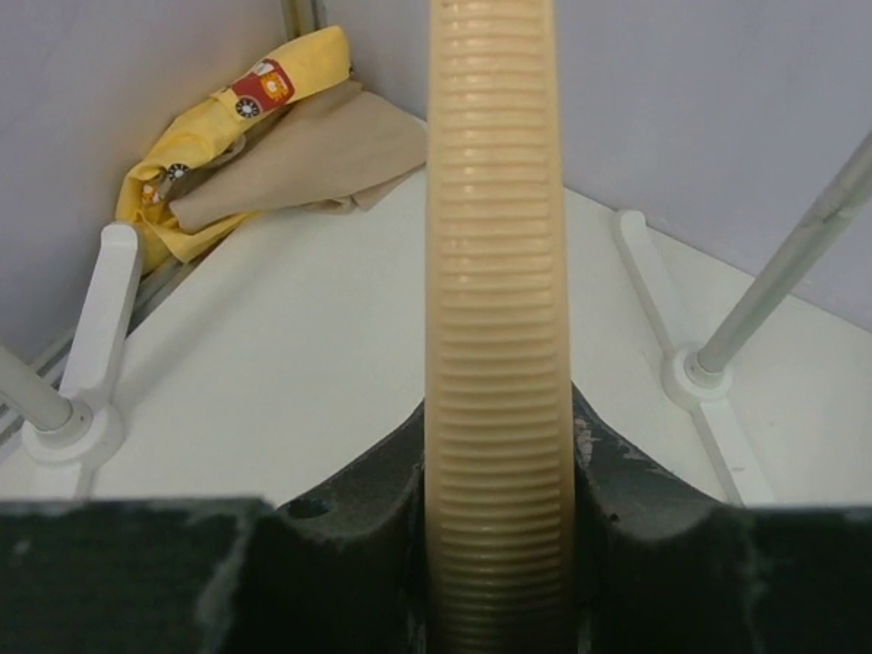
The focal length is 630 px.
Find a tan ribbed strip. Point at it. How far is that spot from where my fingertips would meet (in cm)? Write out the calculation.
Where the fingertips would meet: at (506, 384), depth ≈ 14.9 cm
Tan ribbed strip: at (498, 299), depth ≈ 9.0 cm
Forward = object depth - fingertip depth = 9.0 - 14.9 = -5.9 cm
Right of the fingertips ≈ 0.0 cm
Down from the fingertips ≈ -1.9 cm
Straight-line distance = √(forward² + right² + down²) = √((-5.9)² + 0.0² + (-1.9)²) = 6.2 cm
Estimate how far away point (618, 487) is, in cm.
8.2
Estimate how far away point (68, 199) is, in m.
0.502
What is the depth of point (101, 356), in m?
0.485
